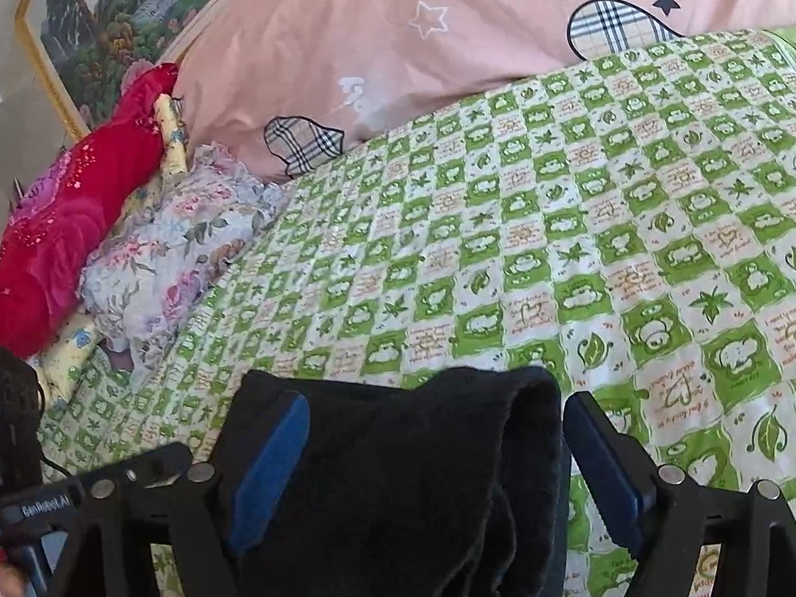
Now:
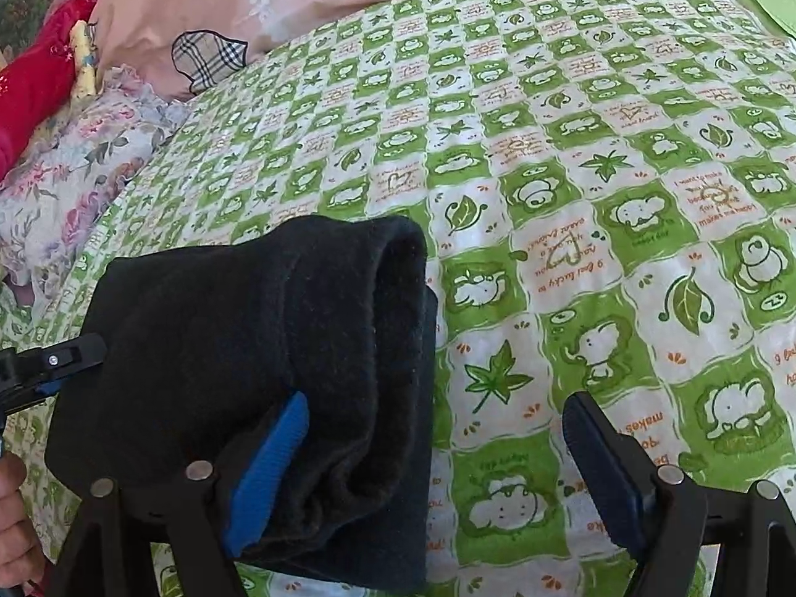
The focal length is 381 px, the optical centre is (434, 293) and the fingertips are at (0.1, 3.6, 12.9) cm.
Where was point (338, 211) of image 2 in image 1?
[476, 339]
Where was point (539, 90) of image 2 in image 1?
[643, 208]
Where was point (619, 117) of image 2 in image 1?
[718, 245]
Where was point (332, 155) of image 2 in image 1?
[459, 274]
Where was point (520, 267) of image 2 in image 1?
[643, 405]
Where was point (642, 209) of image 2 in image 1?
[740, 352]
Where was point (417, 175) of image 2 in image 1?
[548, 307]
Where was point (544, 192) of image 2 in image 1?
[661, 334]
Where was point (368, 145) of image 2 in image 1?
[495, 268]
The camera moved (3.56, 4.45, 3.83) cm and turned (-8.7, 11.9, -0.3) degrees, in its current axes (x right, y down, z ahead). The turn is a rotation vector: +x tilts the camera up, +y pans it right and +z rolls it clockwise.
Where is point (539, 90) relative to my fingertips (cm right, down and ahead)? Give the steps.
Match in image 1: (643, 208)
Lens distortion: too large to triangulate
Depth ≈ 26.2 cm
Right of the camera ≈ 8.3 cm
Down from the camera ≈ -16.1 cm
From the fingertips = (right, down, depth) - fingertips = (8.3, -16.1, 26.2) - (0.1, 3.6, 12.9) = (8.2, -19.7, 13.3) cm
Is that point where the fingertips would close? no
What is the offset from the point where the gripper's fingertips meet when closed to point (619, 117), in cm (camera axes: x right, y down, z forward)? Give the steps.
Match in image 1: (718, 245)
Lens distortion: too large to triangulate
Depth ≈ 20.3 cm
Right of the camera ≈ 11.8 cm
Down from the camera ≈ -11.3 cm
From the fingertips = (right, down, depth) - fingertips = (11.8, -11.3, 20.3) - (0.1, 3.6, 12.9) = (11.7, -14.9, 7.4) cm
Is that point where the fingertips would close? no
